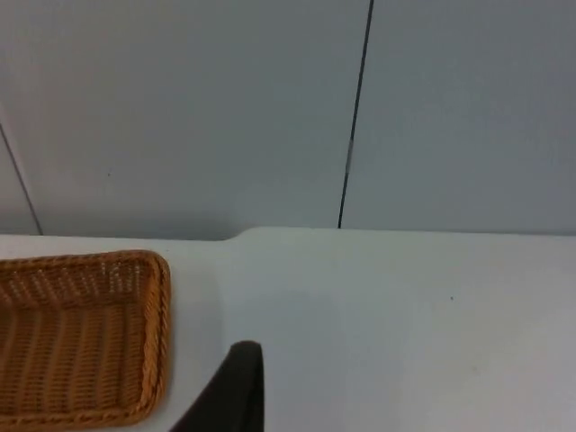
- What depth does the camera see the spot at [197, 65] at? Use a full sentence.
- In this image, the depth of the spot at [197, 65] is roughly 0.564 m.
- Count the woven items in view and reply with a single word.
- One
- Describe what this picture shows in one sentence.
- A brown woven basket sits at the left of a white tabletop in front of grey panels, with a dark gripper part visible at the bottom.
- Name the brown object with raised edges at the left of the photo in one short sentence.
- It is a woven basket.
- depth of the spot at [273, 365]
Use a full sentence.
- The spot at [273, 365] appears at a camera distance of 0.586 m.
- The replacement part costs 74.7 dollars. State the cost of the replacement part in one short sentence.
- The replacement part costs 74.7 dollars.
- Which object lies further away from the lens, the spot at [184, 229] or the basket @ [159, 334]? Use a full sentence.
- As for the spot at [184, 229] and the basket @ [159, 334], the farther away is the spot at [184, 229].
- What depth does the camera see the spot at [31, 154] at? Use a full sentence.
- The camera is separated from the spot at [31, 154] by 0.653 m.
